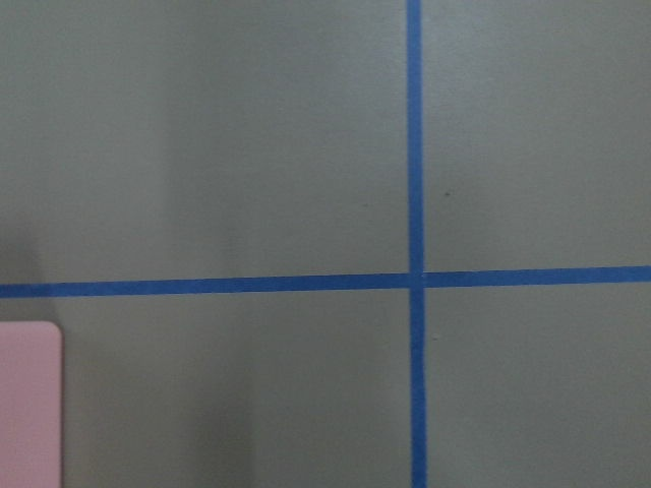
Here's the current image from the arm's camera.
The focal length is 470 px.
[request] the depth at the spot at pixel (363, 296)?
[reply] 12.1 in.
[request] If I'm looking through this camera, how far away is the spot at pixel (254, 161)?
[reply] 12.5 in.
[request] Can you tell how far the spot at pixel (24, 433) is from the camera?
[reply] 12.2 in.
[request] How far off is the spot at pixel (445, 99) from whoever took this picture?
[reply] 12.3 in.
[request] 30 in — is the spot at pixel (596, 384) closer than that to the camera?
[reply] Yep.
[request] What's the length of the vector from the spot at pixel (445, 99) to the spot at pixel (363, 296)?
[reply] 5.6 in.
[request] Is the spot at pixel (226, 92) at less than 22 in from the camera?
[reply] Yep.
